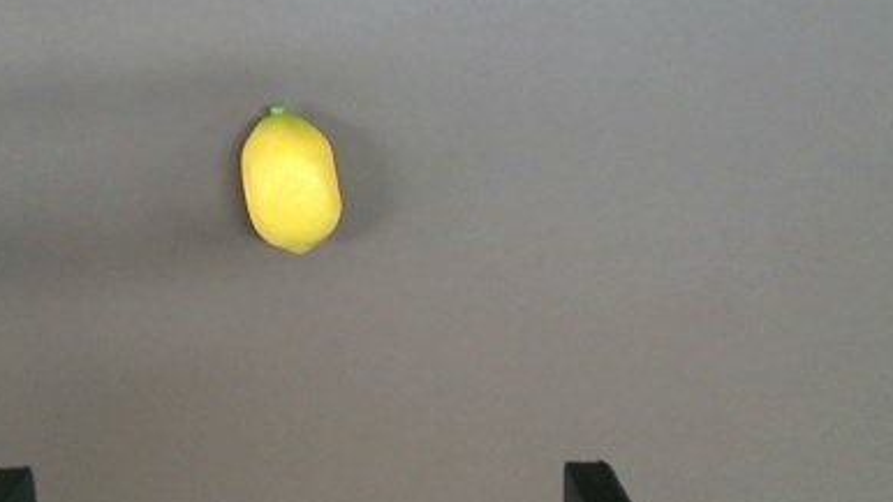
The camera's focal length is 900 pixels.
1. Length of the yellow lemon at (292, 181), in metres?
0.094m.
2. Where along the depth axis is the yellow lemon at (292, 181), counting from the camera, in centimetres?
55.1cm from the camera.
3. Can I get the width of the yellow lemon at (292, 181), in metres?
0.063m or so.
